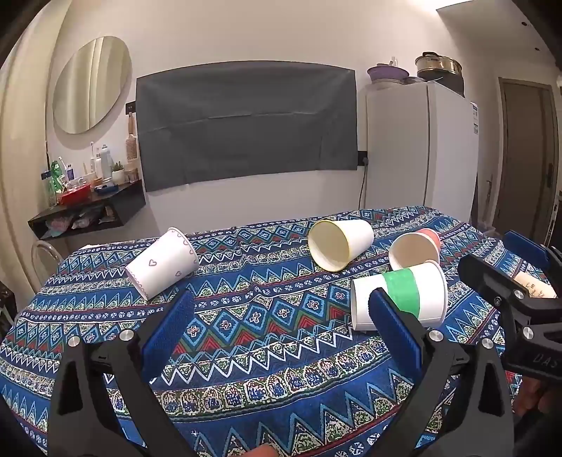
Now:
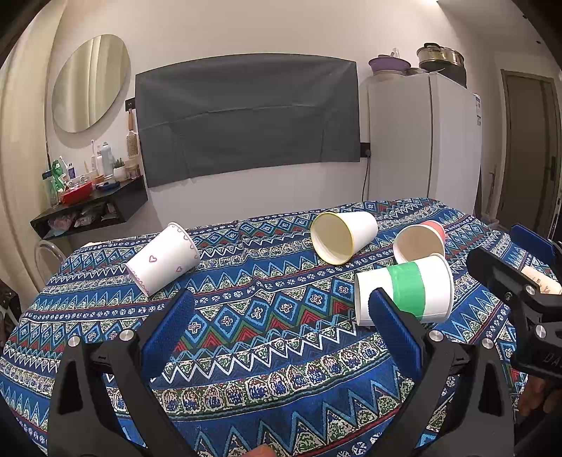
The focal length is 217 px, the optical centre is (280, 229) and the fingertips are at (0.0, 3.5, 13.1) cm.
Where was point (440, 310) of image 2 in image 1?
[434, 315]
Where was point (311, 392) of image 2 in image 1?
[308, 394]
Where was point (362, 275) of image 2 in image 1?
[358, 281]
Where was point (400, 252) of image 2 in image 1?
[396, 260]
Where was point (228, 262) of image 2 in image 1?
[226, 268]
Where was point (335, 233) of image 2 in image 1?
[332, 241]
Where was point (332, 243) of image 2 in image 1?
[328, 250]
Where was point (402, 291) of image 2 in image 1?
[397, 297]
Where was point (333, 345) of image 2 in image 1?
[329, 349]
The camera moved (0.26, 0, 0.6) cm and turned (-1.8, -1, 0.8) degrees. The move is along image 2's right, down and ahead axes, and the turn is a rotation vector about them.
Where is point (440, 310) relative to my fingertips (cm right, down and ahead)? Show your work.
In image 1: (434, 315)
Lens distortion: too large to triangulate
Depth ≈ 14.4 cm
Right of the camera ≈ 14.3 cm
Down from the camera ≈ 7.3 cm
Offset = (right, down, depth) − fingertips = (14.3, 7.3, 14.4) − (0.0, 3.5, 13.1) = (14.3, 3.8, 1.3) cm
Between the fingers? no
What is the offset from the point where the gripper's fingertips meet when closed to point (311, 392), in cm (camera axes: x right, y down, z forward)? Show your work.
In image 1: (308, 394)
Lens distortion: too large to triangulate
Depth ≈ 13.2 cm
Right of the camera ≈ 2.4 cm
Down from the camera ≈ 12.7 cm
Offset = (right, down, depth) − fingertips = (2.4, 12.7, 13.2) − (0.0, 3.5, 13.1) = (2.4, 9.2, 0.1) cm
Between the fingers? no
